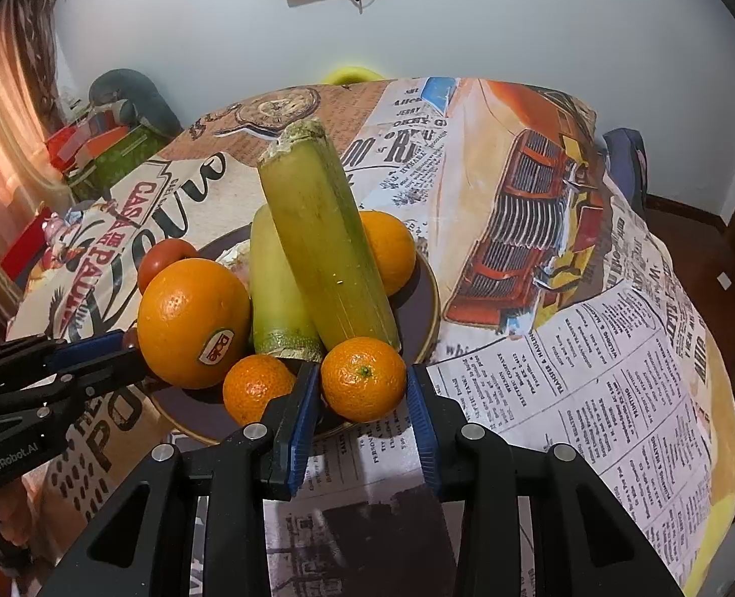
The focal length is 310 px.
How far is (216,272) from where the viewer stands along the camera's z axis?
13.2cm

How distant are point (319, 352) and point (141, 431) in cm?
13.3

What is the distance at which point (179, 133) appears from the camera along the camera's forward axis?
1168 millimetres

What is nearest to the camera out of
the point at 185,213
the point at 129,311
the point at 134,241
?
the point at 129,311

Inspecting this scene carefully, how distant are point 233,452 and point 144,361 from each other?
0.101 m

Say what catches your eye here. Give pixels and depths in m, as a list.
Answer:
- dark cushion (128, 101): 0.880 m
- mandarin (363, 378): 0.107 m
- big orange (193, 322): 0.117 m

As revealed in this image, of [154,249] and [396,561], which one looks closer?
[396,561]

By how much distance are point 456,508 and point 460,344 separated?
8.4 centimetres

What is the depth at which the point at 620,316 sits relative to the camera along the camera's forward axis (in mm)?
145

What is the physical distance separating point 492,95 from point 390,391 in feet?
1.260

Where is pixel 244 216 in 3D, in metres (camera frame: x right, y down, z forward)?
(-0.121, -0.081, 0.283)

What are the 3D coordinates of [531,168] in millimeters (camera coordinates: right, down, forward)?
(148, -117, 234)

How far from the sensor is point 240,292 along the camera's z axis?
0.141 m

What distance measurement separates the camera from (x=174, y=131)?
44.81 inches

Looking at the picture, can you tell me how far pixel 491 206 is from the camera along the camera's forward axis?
0.223 meters

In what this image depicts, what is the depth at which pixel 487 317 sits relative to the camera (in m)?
0.167

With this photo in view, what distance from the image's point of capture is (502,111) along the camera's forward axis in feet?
0.929

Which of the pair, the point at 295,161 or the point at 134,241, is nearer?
the point at 295,161
